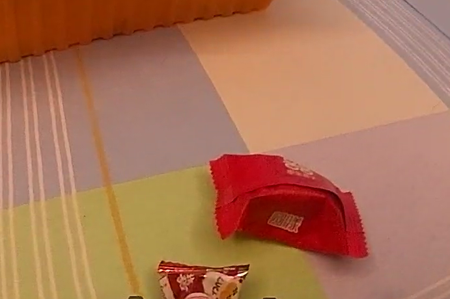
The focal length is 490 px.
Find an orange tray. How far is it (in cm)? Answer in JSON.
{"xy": [96, 9], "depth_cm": 26.4}
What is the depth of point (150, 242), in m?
0.196
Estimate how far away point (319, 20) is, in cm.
33.7
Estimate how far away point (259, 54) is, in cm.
29.7
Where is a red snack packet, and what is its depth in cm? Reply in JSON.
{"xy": [269, 197], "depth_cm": 18.6}
